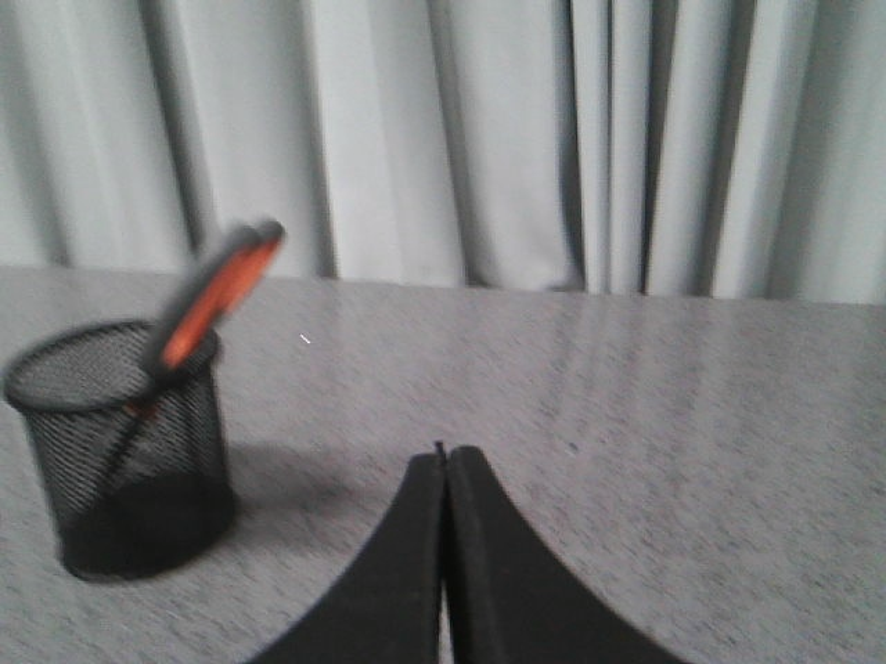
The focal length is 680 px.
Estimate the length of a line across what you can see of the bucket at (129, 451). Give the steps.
Real size: about 12.2 cm
Edge pixels: (107, 322), (133, 577)
Size in the image = sqrt((133 - 107)^2 + (577 - 322)^2) = 256 px
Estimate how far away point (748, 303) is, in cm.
58.6
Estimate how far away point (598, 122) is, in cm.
58.7
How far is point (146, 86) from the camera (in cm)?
64.2
